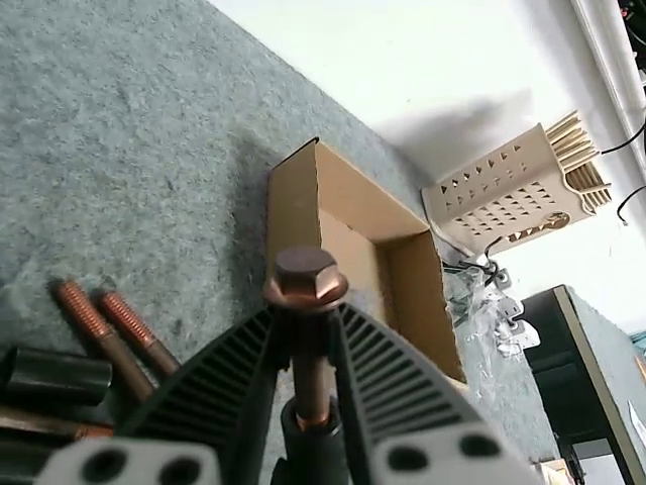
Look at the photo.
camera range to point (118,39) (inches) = 11.0
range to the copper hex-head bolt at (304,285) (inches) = 4.5
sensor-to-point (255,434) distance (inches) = 3.6
